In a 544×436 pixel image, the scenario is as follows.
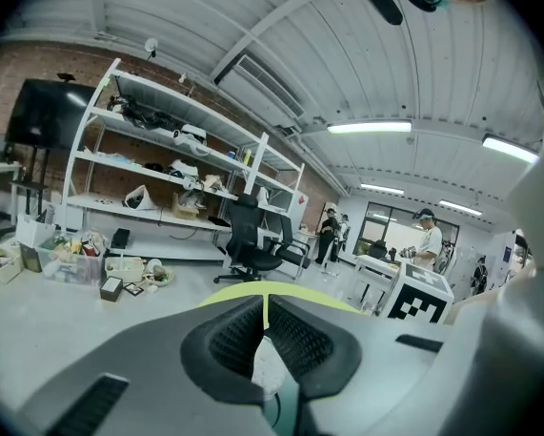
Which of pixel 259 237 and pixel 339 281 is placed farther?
pixel 339 281

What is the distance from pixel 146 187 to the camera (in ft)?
5.354

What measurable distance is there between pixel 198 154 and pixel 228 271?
1.648 m

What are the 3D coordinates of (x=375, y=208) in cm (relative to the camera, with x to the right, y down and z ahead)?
(434.7, -43.9, 534.5)

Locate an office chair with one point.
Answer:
(252, 239)

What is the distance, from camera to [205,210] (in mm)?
2305

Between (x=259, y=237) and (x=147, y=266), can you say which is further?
(x=259, y=237)

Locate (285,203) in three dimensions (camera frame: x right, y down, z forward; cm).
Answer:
(28.2, -30.4, 302.9)

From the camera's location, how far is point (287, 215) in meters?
2.816

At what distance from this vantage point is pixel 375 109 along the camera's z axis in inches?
68.79

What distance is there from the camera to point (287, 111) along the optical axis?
225.3cm

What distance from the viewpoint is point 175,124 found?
4.164ft

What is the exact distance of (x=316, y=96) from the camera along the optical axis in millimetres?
2000

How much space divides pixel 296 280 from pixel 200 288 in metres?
1.741

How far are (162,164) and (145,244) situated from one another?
1154mm

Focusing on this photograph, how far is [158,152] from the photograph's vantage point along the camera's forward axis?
5.384ft

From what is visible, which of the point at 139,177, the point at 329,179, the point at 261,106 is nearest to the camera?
the point at 139,177

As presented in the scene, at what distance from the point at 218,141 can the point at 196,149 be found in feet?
3.063
